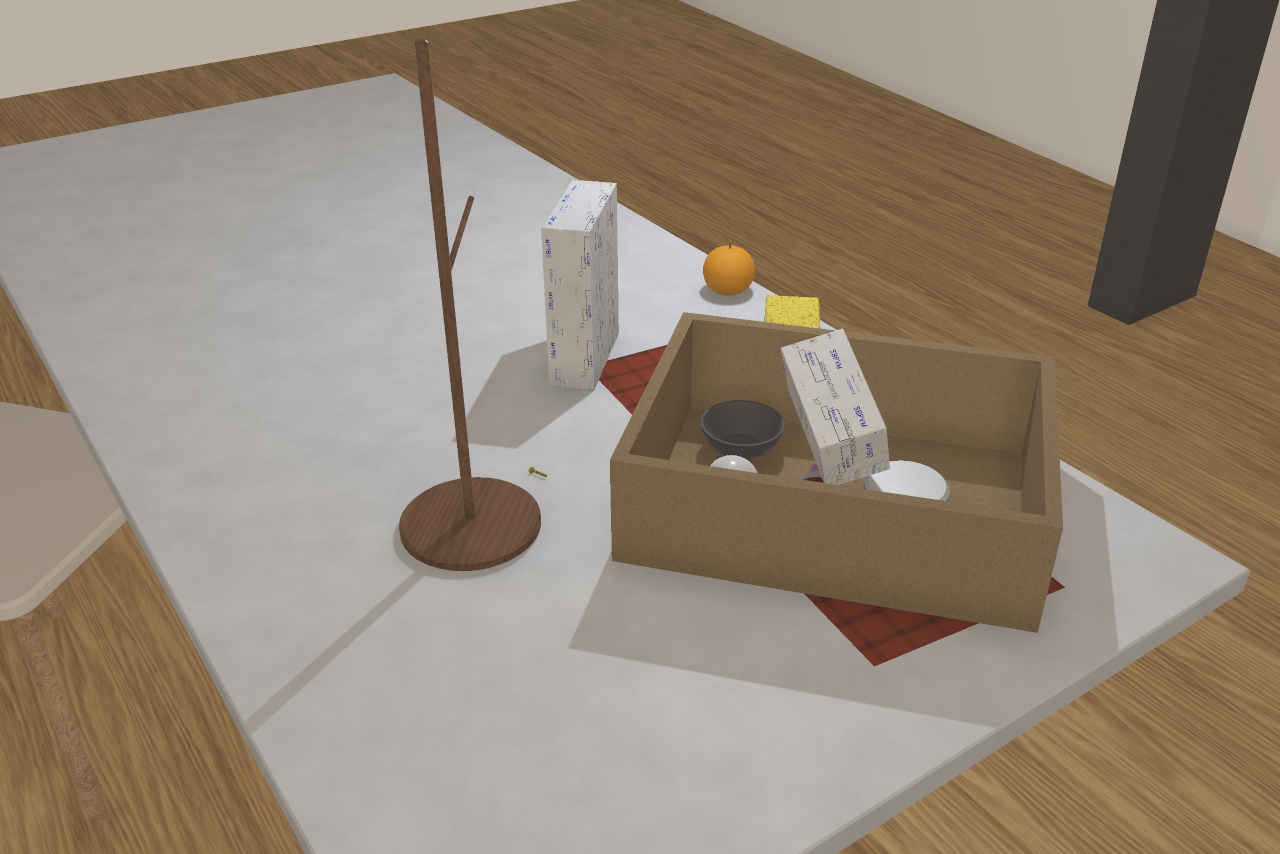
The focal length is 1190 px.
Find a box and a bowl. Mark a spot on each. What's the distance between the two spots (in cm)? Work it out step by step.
Box: at (836, 408), depth ≈ 114.0 cm
Bowl: at (742, 428), depth ≈ 134.0 cm
Difference in the image plane ≈ 7.5 cm
Depth difference = 134.0 − 114.0 = 20.0 cm
Total distance = √(difference in the image plane² + depth difference²) = √(7.5² + 20.0²) = 21.4 cm
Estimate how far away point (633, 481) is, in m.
1.104
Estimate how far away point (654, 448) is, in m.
1.219
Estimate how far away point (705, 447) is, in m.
1.323
